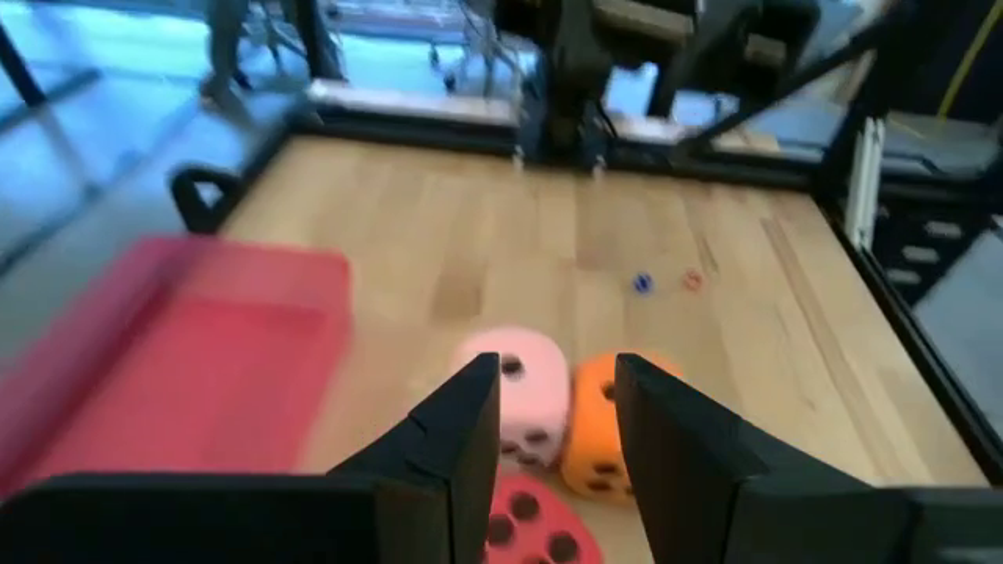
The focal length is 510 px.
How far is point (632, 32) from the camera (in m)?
0.333
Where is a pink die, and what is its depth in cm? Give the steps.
Pixel: (535, 365)
Endpoints: (492, 329), (558, 453)
Apparent size = sqrt((558 - 492)^2 + (453 - 329)^2) = 140 px
True size: about 10.0 cm
Depth = focal length * true size / apparent size = 510 * 10.0 / 140 = 36.4 cm
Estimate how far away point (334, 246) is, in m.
0.564
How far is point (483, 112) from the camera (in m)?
0.768
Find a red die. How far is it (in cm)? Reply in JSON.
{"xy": [538, 533], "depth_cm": 27.3}
